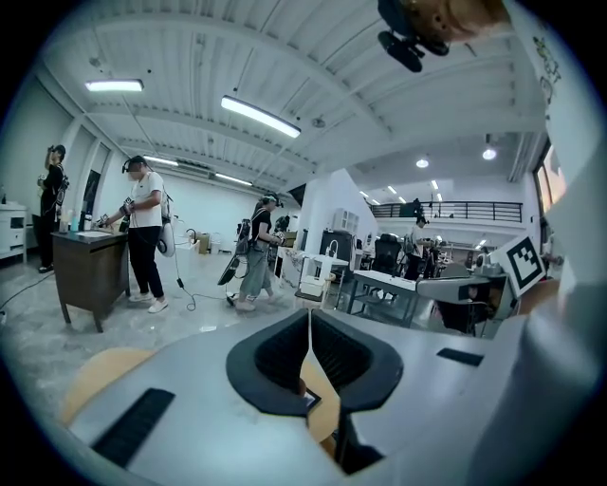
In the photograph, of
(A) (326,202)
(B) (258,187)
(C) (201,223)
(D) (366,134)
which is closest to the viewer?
(D) (366,134)

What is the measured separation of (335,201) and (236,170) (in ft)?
9.83

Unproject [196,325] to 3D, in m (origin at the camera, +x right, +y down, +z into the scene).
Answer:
(-1.106, 0.848, 1.090)

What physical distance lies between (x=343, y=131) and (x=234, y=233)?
453.0cm

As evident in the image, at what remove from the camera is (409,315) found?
3.980 ft

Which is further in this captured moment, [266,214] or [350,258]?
[350,258]

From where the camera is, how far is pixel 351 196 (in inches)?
172.91

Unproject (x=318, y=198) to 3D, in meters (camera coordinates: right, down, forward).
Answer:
(0.231, -0.916, 3.076)

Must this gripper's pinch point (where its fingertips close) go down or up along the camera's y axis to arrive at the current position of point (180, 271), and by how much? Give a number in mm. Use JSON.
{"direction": "down", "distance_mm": 448}

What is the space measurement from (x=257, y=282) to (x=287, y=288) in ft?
3.89

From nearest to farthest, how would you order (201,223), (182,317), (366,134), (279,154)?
(182,317), (366,134), (279,154), (201,223)

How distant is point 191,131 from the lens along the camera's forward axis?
2.05m

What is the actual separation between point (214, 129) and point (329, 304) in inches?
147.22

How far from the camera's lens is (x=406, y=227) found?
5.09m

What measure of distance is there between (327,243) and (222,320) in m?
2.14

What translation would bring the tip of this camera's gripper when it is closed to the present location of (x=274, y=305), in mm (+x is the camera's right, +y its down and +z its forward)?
(-494, 900, 1853)

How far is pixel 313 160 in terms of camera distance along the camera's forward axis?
3064mm

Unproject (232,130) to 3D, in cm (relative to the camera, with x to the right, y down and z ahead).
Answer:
(-140.9, -207.0, 211.7)

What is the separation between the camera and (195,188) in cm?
383.7

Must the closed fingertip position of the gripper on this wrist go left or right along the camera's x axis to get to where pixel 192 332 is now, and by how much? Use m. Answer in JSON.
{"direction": "left", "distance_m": 1.074}

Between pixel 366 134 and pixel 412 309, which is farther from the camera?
pixel 366 134

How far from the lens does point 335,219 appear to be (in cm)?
413.3

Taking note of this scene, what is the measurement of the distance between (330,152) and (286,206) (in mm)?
2917

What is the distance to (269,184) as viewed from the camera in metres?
4.41

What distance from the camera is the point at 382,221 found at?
537.7 cm

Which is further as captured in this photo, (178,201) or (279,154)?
(178,201)

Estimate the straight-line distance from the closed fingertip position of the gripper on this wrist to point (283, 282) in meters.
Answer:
2.78
